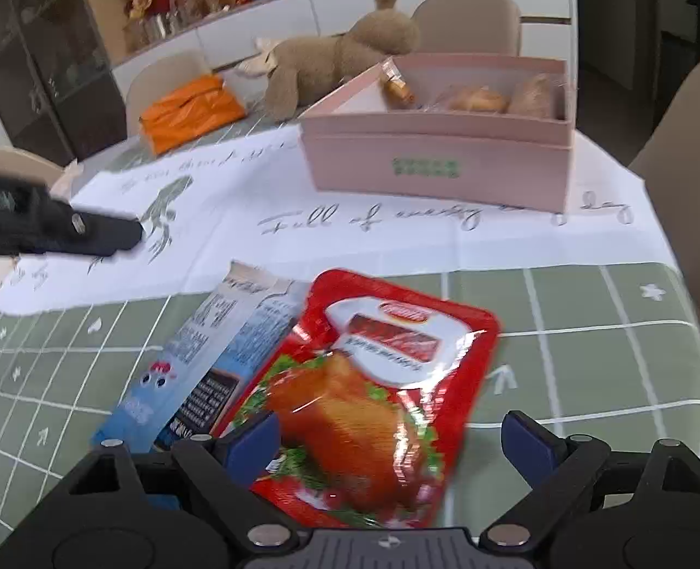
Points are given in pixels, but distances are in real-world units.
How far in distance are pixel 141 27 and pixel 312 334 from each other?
1.681m

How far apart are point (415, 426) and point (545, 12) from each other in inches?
54.30

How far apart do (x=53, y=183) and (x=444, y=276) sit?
2.764 feet

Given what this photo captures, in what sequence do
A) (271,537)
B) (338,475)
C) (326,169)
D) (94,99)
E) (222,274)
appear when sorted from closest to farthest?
(271,537)
(338,475)
(222,274)
(326,169)
(94,99)

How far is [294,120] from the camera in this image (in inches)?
19.54

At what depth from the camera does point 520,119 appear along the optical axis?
8.59 inches

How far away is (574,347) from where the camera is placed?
0.172 meters

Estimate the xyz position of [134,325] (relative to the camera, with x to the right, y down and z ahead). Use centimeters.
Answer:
(-15.6, 2.7, 26.4)

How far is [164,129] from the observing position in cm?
53.3

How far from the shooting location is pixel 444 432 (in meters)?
0.151

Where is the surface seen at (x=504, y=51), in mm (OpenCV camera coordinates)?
(294, -477, 679)

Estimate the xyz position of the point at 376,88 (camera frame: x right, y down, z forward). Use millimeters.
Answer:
(24, -204, 388)

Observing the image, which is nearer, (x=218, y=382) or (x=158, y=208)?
(x=218, y=382)

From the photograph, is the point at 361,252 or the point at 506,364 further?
the point at 361,252

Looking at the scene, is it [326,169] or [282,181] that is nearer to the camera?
[326,169]

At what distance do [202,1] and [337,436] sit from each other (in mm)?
1702

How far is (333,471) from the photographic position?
14.2 centimetres

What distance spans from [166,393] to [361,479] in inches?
4.47

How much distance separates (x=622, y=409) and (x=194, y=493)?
16.7 centimetres

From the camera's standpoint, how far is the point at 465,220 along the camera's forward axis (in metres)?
0.263

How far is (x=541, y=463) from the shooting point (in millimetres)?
88

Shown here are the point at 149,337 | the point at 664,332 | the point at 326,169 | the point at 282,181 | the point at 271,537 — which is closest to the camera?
the point at 271,537

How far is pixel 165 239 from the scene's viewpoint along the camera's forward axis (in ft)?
1.124
